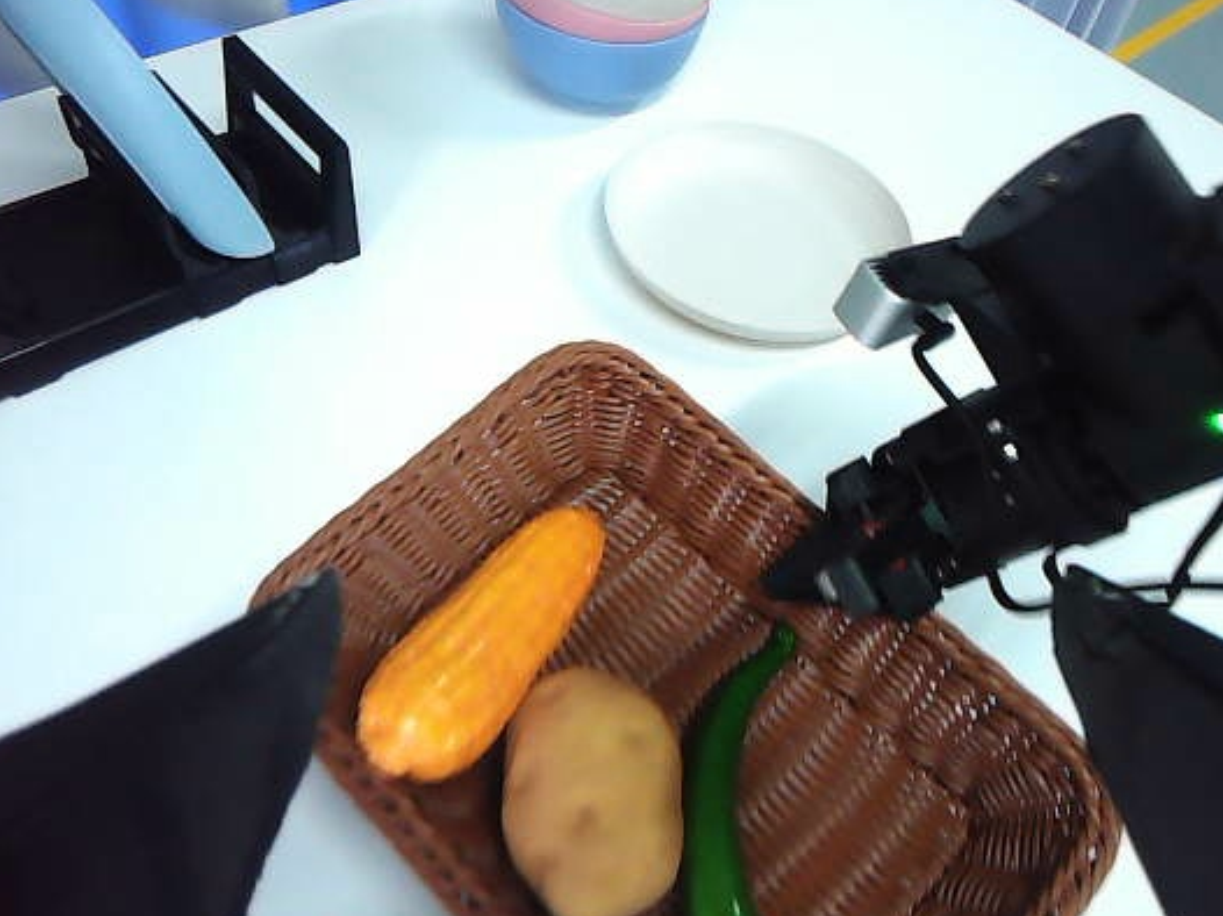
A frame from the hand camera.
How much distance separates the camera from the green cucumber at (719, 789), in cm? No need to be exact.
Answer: 41 cm
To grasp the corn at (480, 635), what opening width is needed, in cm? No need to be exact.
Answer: 5 cm
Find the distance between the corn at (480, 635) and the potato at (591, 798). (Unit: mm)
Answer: 77 mm
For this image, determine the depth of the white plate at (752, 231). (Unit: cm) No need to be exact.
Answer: 69 cm
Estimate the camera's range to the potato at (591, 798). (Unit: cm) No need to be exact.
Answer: 37 cm
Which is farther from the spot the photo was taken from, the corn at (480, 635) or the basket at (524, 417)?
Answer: the basket
